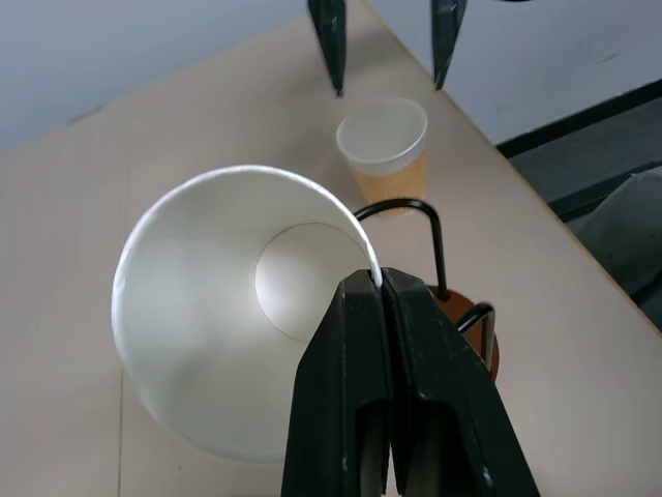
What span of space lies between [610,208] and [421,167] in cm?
28.5

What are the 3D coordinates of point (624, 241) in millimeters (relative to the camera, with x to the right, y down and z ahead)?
(335, -7, 459)

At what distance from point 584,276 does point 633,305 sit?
1.38 inches

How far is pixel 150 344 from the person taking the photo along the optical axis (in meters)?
0.113

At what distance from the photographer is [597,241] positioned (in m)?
0.494

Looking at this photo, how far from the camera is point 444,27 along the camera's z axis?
161 mm

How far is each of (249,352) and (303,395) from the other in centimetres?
9.3

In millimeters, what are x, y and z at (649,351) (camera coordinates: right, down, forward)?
(208, 68, 262)

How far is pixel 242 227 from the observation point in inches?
5.59

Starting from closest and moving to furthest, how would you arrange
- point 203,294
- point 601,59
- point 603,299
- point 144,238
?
1. point 144,238
2. point 203,294
3. point 603,299
4. point 601,59

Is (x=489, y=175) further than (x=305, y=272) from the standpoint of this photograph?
Yes

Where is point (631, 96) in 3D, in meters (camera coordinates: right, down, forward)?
(0.806, -0.407, 1.078)

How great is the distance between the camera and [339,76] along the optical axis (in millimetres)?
175

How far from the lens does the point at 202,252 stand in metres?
0.134

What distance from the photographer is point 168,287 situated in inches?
4.88

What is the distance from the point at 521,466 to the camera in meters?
0.054

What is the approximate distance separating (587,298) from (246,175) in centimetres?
28.3

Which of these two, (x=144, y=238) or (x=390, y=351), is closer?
(x=390, y=351)

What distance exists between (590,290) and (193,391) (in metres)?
0.288

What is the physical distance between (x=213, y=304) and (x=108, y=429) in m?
0.271

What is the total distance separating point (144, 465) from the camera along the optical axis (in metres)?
0.311

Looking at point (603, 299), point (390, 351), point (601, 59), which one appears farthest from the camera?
point (601, 59)

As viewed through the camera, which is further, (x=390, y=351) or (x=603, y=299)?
(x=603, y=299)
